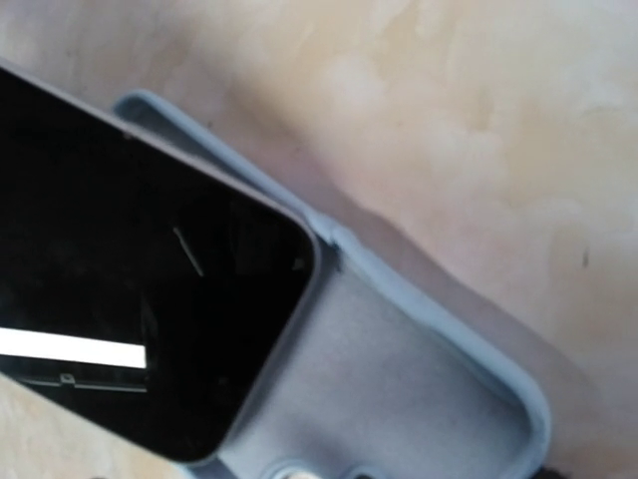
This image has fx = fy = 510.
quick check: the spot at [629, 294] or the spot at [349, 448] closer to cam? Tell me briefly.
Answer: Closer: the spot at [629, 294]
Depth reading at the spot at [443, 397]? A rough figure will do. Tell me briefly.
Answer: I'd say 11cm.
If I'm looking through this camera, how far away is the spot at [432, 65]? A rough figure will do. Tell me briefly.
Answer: Somewhere near 11cm.
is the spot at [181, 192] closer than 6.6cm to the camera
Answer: No
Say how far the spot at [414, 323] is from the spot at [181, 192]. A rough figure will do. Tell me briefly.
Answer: Straight line: 6cm.
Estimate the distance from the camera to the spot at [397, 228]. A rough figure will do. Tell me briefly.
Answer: Maybe 12cm.
